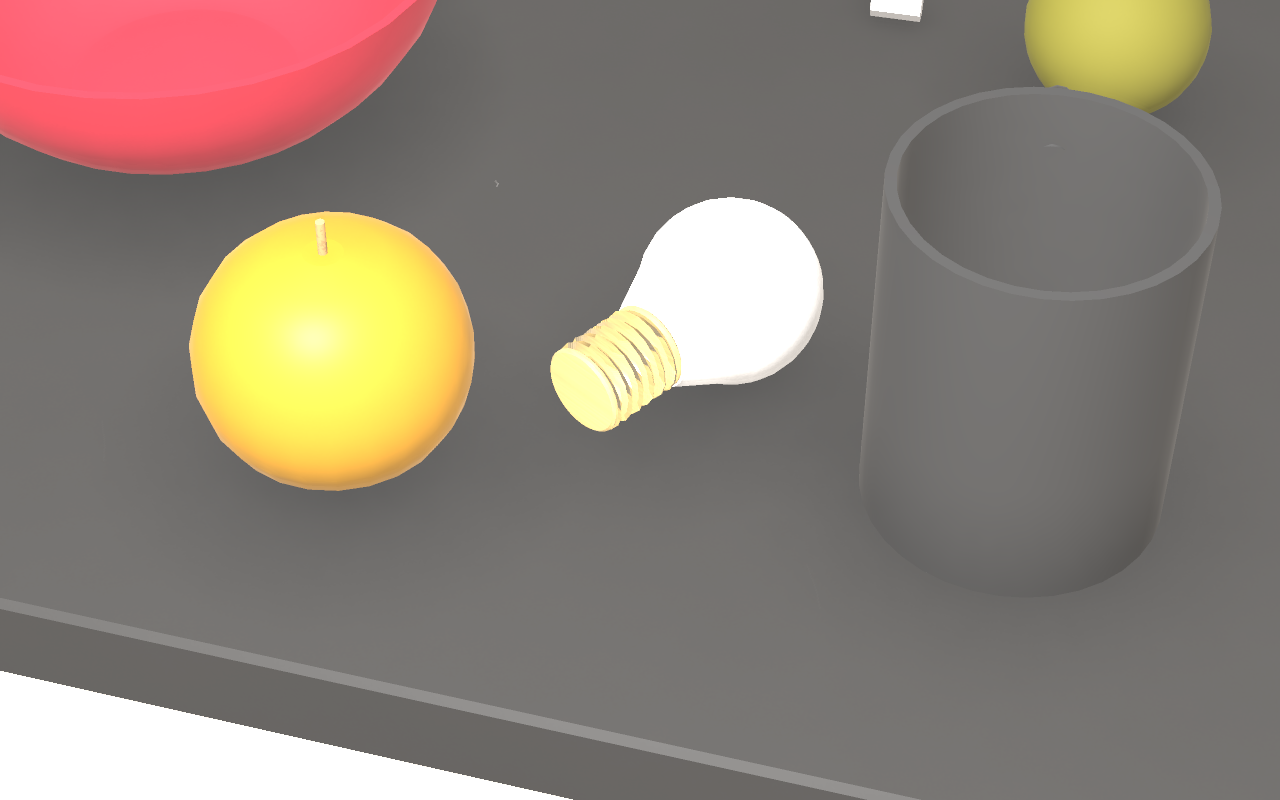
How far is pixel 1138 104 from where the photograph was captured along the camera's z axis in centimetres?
81.5

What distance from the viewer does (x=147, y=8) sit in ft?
2.86

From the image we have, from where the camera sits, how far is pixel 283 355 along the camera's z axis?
67.6 centimetres

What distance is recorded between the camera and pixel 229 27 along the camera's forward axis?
34.10 inches

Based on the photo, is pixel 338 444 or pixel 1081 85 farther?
pixel 1081 85

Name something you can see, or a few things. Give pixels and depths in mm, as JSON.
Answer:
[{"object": "bulb", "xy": [697, 312], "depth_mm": 716}]

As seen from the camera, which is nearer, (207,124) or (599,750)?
(599,750)

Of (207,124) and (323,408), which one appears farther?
(207,124)

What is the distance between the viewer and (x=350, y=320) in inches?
26.65

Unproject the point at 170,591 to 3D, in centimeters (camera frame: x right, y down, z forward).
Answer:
(-12.1, 5.0, 69.6)

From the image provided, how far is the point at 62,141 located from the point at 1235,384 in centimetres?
33.8

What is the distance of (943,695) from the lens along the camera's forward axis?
0.67 meters

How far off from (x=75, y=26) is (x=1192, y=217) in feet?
1.25

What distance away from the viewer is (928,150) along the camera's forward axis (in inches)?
26.71

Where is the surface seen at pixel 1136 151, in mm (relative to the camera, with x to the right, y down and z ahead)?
(126, -63, 681)

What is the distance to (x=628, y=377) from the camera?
0.71m

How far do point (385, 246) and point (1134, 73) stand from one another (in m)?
0.25

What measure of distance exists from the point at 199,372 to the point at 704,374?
13.4cm
